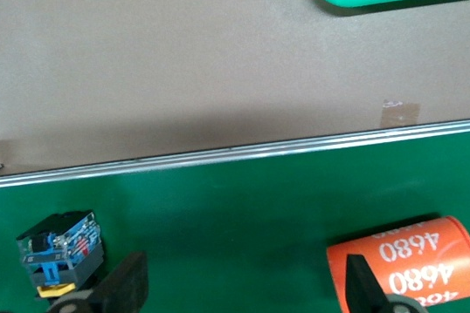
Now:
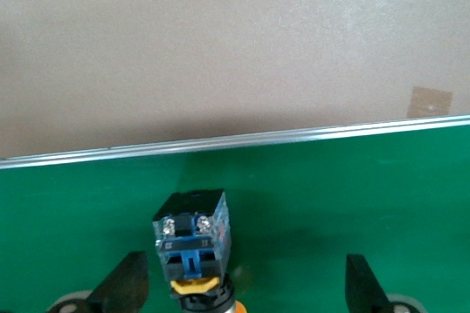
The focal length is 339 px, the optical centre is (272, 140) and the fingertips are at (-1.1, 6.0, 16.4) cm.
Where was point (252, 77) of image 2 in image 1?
[240, 95]
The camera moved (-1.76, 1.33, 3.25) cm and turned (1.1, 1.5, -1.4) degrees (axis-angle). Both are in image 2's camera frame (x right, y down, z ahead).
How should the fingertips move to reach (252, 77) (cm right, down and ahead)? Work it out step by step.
Match in image 1: (240, 95)
Lens distortion: small
Corrected for the turn = (240, 95) rotated by (-1.1, -1.5, 1.4) degrees = (232, 101)
Disparity in y = 101 - 77 = 24 px
Pixels from centre = 101 - 140 = -39 px
Depth = (focal length · move down - pixels from centre · move ahead) / disparity = (339 · 1.33 - (-39) · 3.25) / 24 = (450.87 - (-126.75)) / 24 = 577.62 / 24 = 24.1 cm
Right of the camera = (x - centre x) · depth / focal length = (252 - 272) · 24.1 / 339 = -1.4 cm
Down from the camera = (y - centre y) · depth / focal length = (77 - 140) · 24.1 / 339 = -4.5 cm
Offset = (right, down, depth) - fingertips = (-1.4, -4.5, 24.1) - (-1.1, 6.0, 16.4) = (-0.3, -10.5, 7.7) cm
Between the fingers? no
